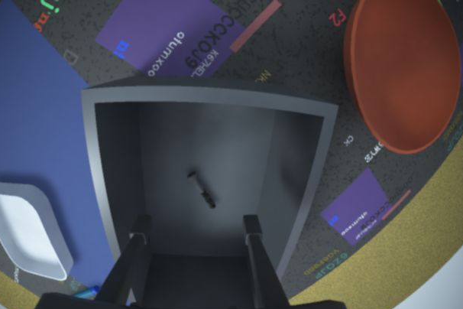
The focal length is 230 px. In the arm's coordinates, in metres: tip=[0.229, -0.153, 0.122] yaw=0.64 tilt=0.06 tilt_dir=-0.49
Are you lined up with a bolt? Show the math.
Bolt: at (201, 189)
Spot straight below the gripper: (199, 170)
Gap right in the image ≈ 0.001 m
Gap up in the image ≈ -0.015 m
Image right, in the arm's axes = (cos(yaw), sin(yaw)) = (cos(0.64), sin(0.64)) = (0.802, 0.597)
Image up, in the arm's axes = (-sin(yaw), cos(yaw)) = (-0.597, 0.802)
Move = gap right · image right + gap up · image up = 0.001 · (0.802, 0.597) + (-0.015) · (-0.597, 0.802) = (0.010, -0.011) m
New position = tip + move = (0.229, -0.153) + (0.010, -0.011) = (0.239, -0.164) m
Distance to move = √(0.010² + (-0.011)²) = 0.015 m
Lined up (within 0.02 m)? 0.015 < 0.02, so yes
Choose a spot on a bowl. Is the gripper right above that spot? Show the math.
Bowl: at (403, 70)
Spot straight below the gripper: (199, 170)
Gap right in the image ≈ 0.202 m
Gap up in the image ≈ 0.111 m
Image right, in the arm's axes = (cos(yaw), sin(yaw)) = (cos(0.64), sin(0.64)) = (0.802, 0.597)
Image up, in the arm's axes = (-sin(yaw), cos(yaw)) = (-0.597, 0.802)
Move = gap right · image right + gap up · image up = 0.202 · (0.802, 0.597) + 0.111 · (-0.597, 0.802) = (0.096, 0.210) m
New position = tip + move = (0.229, -0.153) + (0.096, 0.210) = (0.325, 0.057) m
Distance to move = √(0.096² + 0.210²) = 0.231 m
Lined up (within 0.02 m)? 0.231 ≥ 0.02, so no
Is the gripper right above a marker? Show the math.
Marker: at (87, 292)
Spot straight below the gripper: (199, 170)
Gap right in the image ≈ -0.188 m
Gap up in the image ≈ -0.202 m
Image right, in the arm's axes = (cos(yaw), sin(yaw)) = (cos(0.64), sin(0.64)) = (0.802, 0.597)
Image up, in the arm's axes = (-sin(yaw), cos(yaw)) = (-0.597, 0.802)
Move = gap right · image right + gap up · image up = -0.188 · (0.802, 0.597) + (-0.202) · (-0.597, 0.802) = (-0.030, -0.274) m
New position = tip + move = (0.229, -0.153) + (-0.030, -0.274) = (0.199, -0.427) m
Distance to move = √((-0.030)² + (-0.274)²) = 0.276 m
Lined up (within 0.02 m)? 0.276 ≥ 0.02, so no
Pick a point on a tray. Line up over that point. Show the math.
Tray: at (27, 229)
Spot straight below the gripper: (199, 170)
Gap right in the image ≈ -0.244 m
Gap up in the image ≈ -0.079 m
Image right, in the arm's axes = (cos(yaw), sin(yaw)) = (cos(0.64), sin(0.64)) = (0.802, 0.597)
Image up, in the arm's axes = (-sin(yaw), cos(yaw)) = (-0.597, 0.802)
Move = gap right · image right + gap up · image up = -0.244 · (0.802, 0.597) + (-0.079) · (-0.597, 0.802) = (-0.149, -0.209) m
New position = tip + move = (0.229, -0.153) + (-0.149, -0.209) = (0.080, -0.362) m
Distance to move = √((-0.149)² + (-0.209)²) = 0.257 m
Lined up to begin with (within 0.02 m)? 0.257 ≥ 0.02, so no
